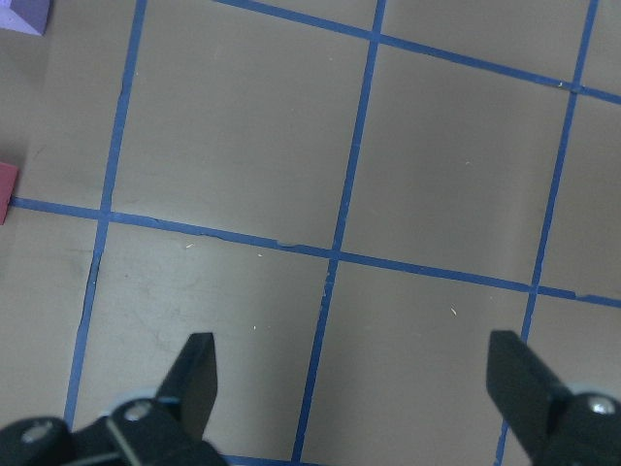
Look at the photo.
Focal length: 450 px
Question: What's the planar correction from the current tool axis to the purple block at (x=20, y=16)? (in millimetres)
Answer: 283 mm left, 176 mm up

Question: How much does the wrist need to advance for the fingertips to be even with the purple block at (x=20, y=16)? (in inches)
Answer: 11.0 in

